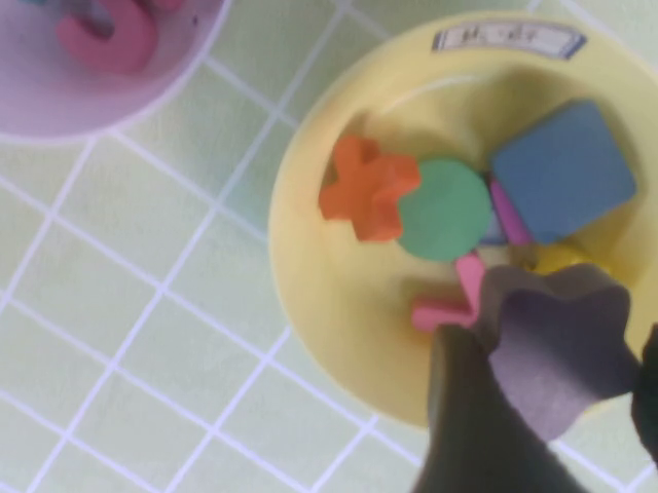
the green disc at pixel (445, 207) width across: 3.1 centimetres
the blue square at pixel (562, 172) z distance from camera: 19.3 centimetres
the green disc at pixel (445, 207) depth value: 21.0 centimetres
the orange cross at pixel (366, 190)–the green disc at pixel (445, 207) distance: 2.8 centimetres
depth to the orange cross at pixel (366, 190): 20.4 centimetres
